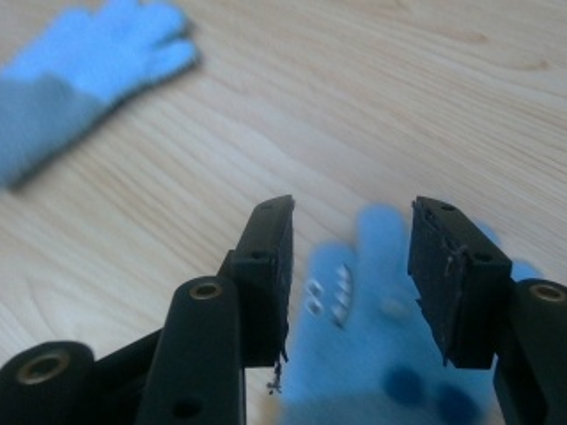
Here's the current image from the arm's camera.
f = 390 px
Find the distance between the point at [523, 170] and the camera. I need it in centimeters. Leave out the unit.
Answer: 16.4
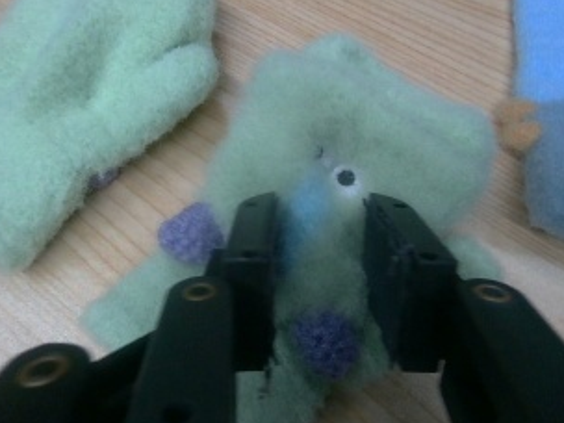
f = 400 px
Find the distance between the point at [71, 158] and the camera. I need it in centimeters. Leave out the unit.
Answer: 11.1
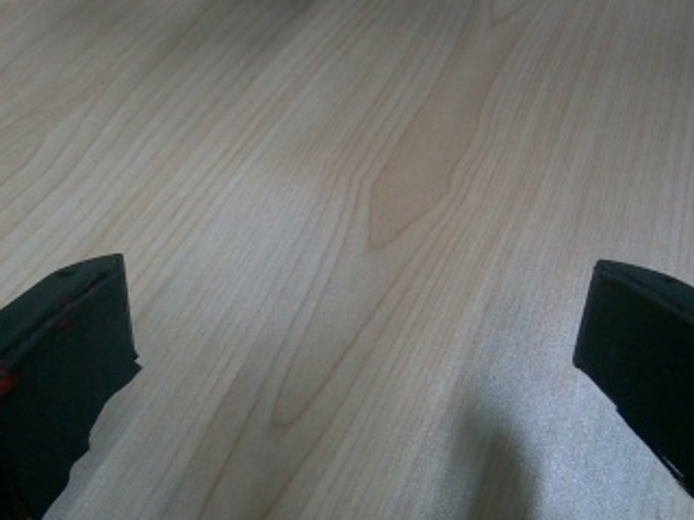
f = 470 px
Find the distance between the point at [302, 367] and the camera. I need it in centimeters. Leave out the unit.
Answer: 12.2
